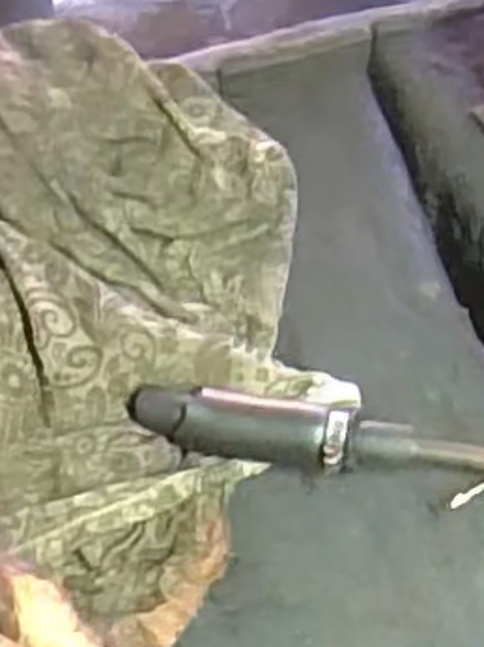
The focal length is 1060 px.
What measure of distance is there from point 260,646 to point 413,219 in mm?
233

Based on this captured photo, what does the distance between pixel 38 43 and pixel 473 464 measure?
32.5 centimetres

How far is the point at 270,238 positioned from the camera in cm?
54.9

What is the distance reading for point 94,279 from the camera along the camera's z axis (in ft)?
1.71

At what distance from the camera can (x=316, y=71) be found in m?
0.60

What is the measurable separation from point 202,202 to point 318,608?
0.710 feet

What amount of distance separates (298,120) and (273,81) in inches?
1.10

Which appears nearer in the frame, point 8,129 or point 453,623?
point 453,623

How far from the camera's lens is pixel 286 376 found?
0.50 metres

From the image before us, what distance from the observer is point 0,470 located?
0.49m

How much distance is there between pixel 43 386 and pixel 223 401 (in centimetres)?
8.8

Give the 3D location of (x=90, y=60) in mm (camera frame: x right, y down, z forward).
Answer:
(-78, -137, 580)

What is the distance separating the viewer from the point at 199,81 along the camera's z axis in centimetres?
60.1

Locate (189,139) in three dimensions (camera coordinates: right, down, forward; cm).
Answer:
(-2.6, -9.4, 56.3)

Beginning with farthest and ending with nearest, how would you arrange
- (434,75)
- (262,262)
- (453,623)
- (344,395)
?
(434,75)
(262,262)
(344,395)
(453,623)

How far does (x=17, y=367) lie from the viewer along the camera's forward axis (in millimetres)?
515

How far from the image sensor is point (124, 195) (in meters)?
0.55

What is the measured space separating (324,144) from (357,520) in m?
0.21

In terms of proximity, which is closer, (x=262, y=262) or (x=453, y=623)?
(x=453, y=623)

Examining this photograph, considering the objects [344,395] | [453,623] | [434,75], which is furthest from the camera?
[434,75]

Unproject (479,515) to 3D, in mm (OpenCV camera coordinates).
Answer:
(108, 87, 471)

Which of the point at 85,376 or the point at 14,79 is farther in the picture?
the point at 14,79

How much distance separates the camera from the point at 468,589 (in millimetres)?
454
